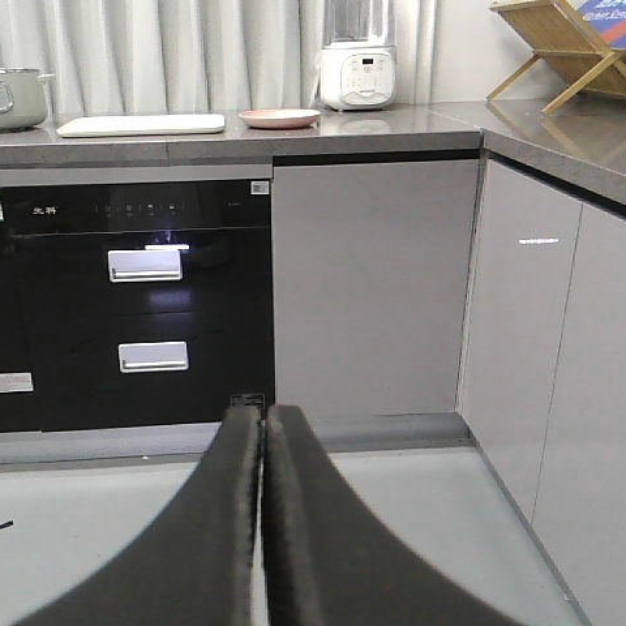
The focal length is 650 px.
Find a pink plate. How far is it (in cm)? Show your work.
Position in the image: (262, 118)
Opposite edges: (240, 118), (318, 118)
Apparent size = 318 - 240 = 78 px
Real size: about 18.3 cm
Distance from the camera = focal length * real size / apparent size = 650 * 18.3 / 78 = 152.5 cm
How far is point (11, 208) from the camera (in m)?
1.420
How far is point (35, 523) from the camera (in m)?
1.491
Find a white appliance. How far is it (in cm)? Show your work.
Position in the image: (359, 33)
Opposite edges: (321, 55), (394, 55)
Apparent size = 394 - 321 = 73 px
Real size: about 19.8 cm
Distance from the camera = focal length * real size / apparent size = 650 * 19.8 / 73 = 176.3 cm
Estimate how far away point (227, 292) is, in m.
1.525
